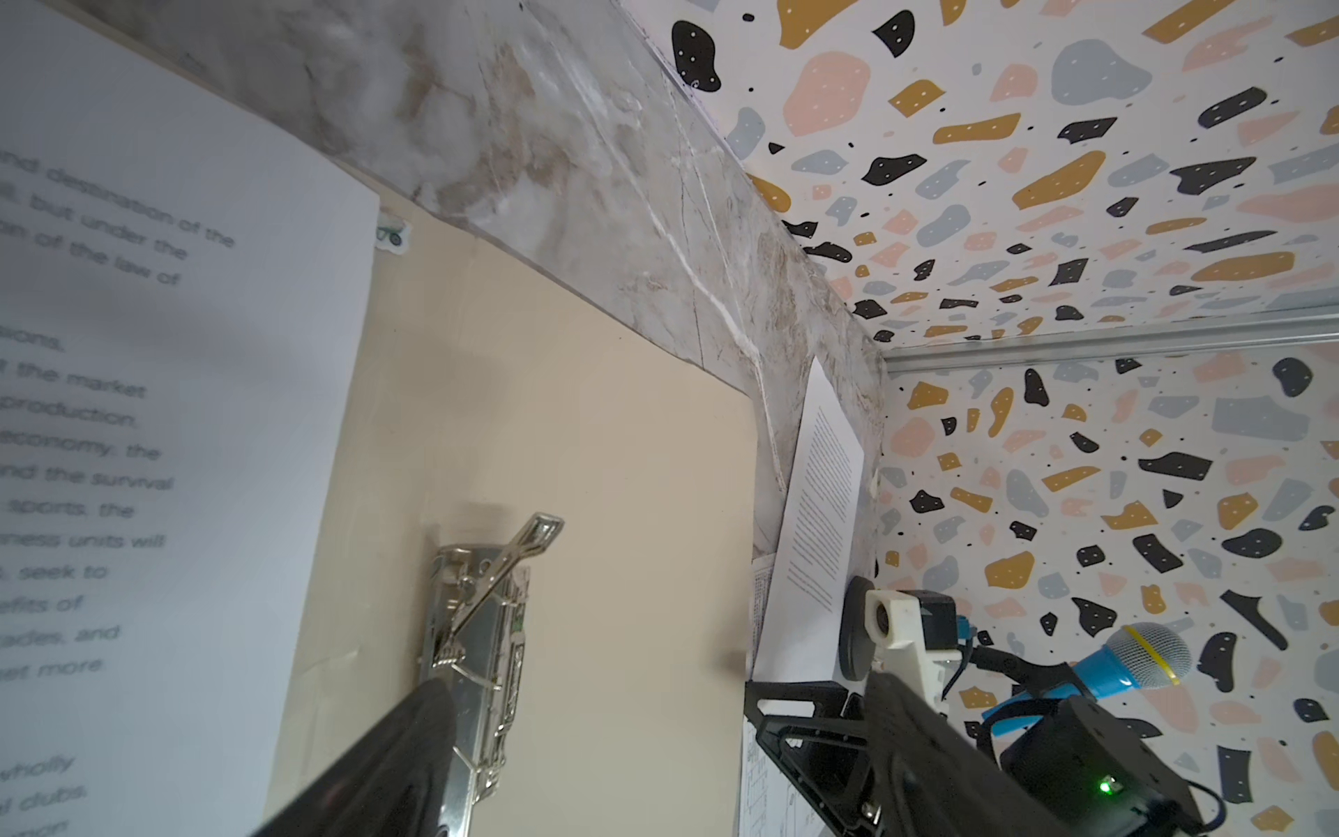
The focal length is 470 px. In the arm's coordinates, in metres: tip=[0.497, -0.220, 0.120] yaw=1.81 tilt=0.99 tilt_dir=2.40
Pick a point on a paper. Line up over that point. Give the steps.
Paper: pixel (188, 234)
Going straight down, the gripper lands at: (416, 605)
Gap right in the picture ≈ -0.054 m
Gap up in the picture ≈ 0.098 m
Picture right, in the arm's axes = (cos(yaw), sin(yaw)) = (cos(1.81), sin(1.81)) = (-0.237, 0.972)
Picture up, in the arm's axes = (-sin(yaw), cos(yaw)) = (-0.972, -0.237)
Move = gap right * picture right + gap up * picture up = -0.054 * (-0.237, 0.972) + 0.098 * (-0.972, -0.237) = (-0.082, -0.076) m
Target = tip + move = (0.497, -0.220) + (-0.082, -0.076) = (0.415, -0.296) m
Distance to move = sqrt((-0.082)^2 + (-0.076)^2) = 0.112 m
Lined up before moving (within 0.02 m)? 0.112 >= 0.02, so no
